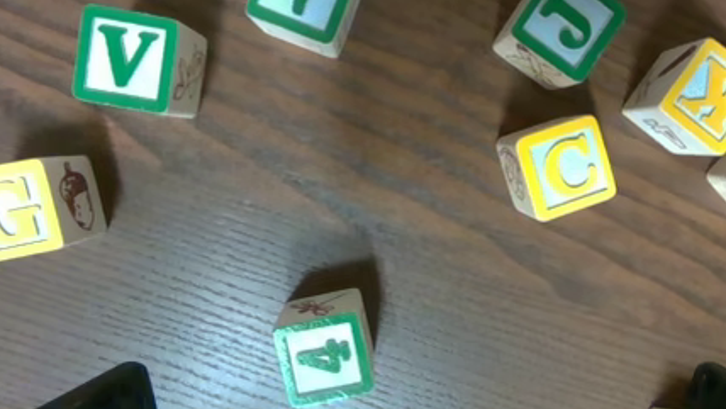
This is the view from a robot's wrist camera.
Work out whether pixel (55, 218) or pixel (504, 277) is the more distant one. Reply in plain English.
Out of pixel (55, 218) and pixel (504, 277), the one further from the camera is pixel (504, 277).
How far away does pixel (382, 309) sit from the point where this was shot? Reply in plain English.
The camera sees pixel (382, 309) at a depth of 22.1 centimetres.
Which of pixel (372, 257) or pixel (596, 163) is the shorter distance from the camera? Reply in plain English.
Measured from the camera, the closer of pixel (372, 257) and pixel (596, 163) is pixel (596, 163).
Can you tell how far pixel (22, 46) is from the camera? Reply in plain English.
Relative to the camera, pixel (22, 46) sits at a depth of 21.3 centimetres.
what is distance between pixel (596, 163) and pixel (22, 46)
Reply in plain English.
From pixel (596, 163) to pixel (22, 46) it is 21.1 centimetres.
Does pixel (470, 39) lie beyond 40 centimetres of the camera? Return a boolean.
false
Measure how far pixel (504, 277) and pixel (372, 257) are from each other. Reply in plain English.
A straight line from pixel (504, 277) to pixel (372, 257) would be 5.4 centimetres long.
